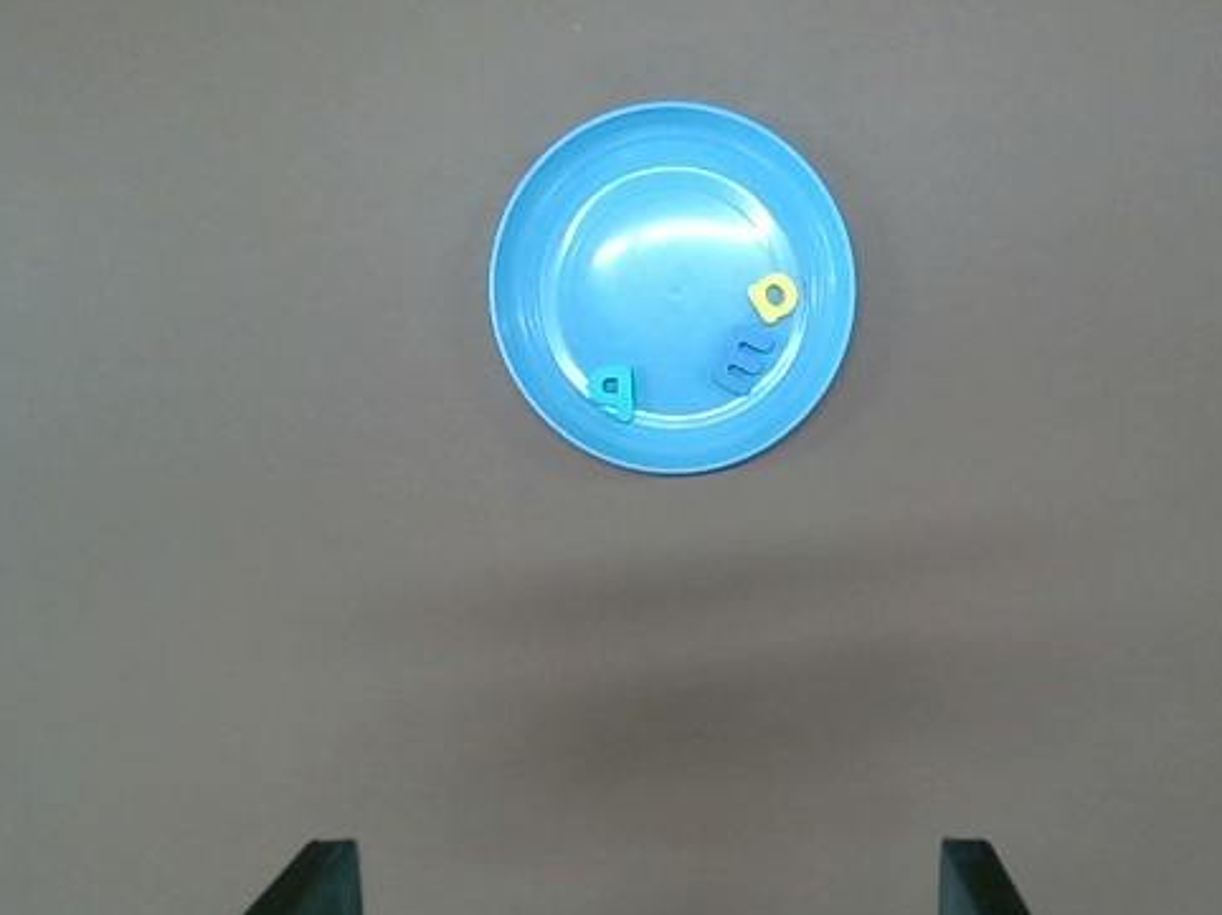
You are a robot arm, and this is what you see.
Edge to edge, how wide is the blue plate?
197 millimetres.
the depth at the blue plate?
531 millimetres.
